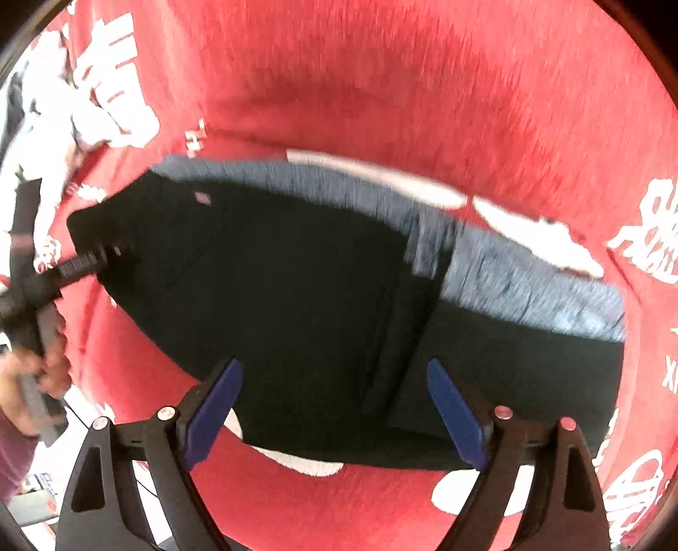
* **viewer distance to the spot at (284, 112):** 198 mm
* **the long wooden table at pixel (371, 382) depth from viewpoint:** not in the image
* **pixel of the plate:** not in the image
